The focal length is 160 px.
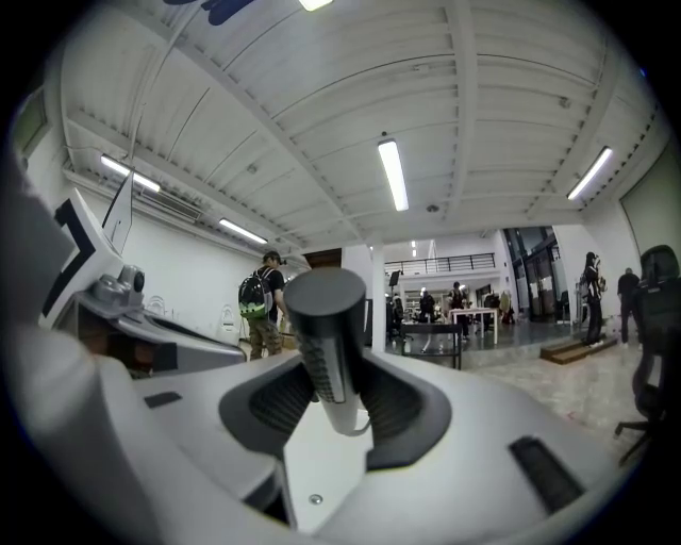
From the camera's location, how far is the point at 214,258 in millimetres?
3516

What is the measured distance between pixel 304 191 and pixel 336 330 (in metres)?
2.784

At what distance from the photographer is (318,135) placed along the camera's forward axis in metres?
1.491

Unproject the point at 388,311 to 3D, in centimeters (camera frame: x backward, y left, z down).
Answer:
(-394.6, -124.7, 103.6)

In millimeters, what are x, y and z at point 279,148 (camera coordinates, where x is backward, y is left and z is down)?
(-1472, 677, -1364)

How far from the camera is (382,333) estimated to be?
9.367ft

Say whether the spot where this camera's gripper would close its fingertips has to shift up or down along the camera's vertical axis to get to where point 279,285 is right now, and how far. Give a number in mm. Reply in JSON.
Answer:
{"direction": "down", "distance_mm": 115}

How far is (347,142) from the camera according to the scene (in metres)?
1.568

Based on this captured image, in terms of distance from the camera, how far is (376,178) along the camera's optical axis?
210.7 cm

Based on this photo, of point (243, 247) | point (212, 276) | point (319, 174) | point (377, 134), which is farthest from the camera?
point (243, 247)

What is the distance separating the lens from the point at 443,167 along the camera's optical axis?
5.685 feet

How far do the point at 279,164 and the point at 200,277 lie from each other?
128.84 inches

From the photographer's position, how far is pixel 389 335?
3844mm

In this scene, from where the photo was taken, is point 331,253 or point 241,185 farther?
point 331,253

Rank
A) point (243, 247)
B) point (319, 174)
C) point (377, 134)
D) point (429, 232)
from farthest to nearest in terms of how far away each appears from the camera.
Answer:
point (243, 247), point (429, 232), point (319, 174), point (377, 134)

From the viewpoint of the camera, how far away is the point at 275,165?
74.64 inches

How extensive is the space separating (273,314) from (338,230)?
2.569 metres

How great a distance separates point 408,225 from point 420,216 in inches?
14.29

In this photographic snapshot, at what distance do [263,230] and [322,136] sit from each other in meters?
2.594

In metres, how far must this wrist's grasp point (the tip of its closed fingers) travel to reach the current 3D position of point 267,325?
1.770

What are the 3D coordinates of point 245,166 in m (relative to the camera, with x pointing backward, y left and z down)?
(-1.853, 1.348, -1.485)

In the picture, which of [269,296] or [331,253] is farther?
[331,253]

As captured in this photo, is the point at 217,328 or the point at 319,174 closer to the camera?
the point at 319,174

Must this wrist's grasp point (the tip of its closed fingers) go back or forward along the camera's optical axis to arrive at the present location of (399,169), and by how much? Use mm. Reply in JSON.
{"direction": "forward", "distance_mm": 1444}

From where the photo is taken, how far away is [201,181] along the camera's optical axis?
1.965m

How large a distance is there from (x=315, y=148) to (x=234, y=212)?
1960 millimetres

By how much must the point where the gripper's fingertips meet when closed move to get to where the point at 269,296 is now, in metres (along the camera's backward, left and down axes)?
(-1.489, 0.732, 0.215)
